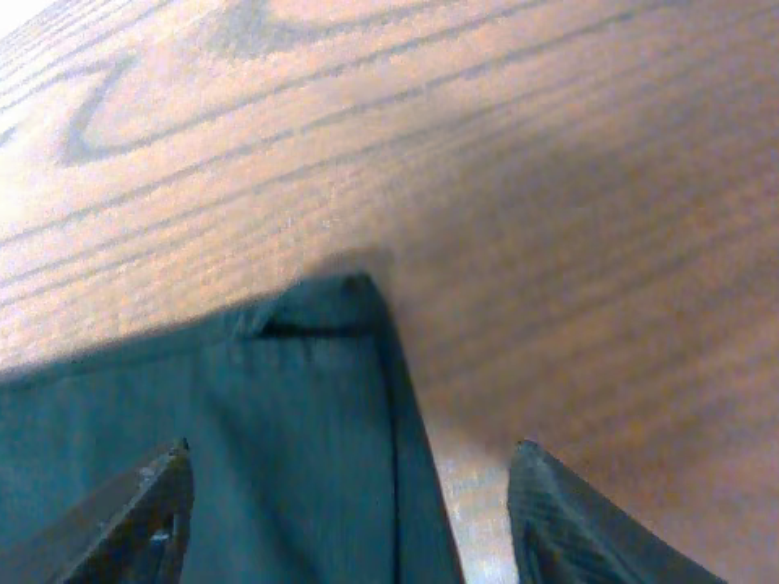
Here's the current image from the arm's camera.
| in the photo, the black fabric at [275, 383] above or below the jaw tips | Above. |
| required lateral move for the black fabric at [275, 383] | Left. |
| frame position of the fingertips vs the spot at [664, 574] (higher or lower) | Higher. |
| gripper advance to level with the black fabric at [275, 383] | 66 mm. |
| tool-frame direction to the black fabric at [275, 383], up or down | Down. |
